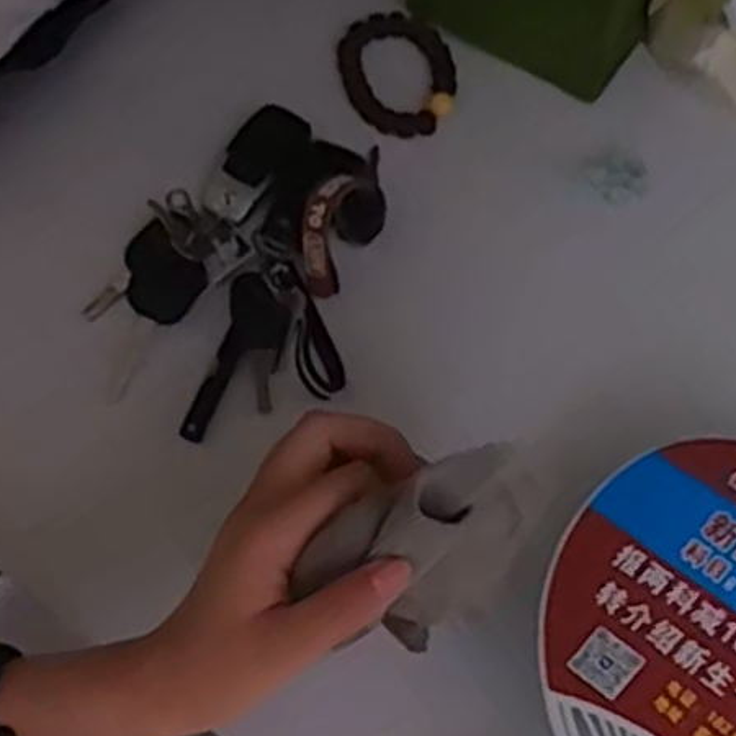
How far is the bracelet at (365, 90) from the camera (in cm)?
62.2
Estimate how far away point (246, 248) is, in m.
0.554
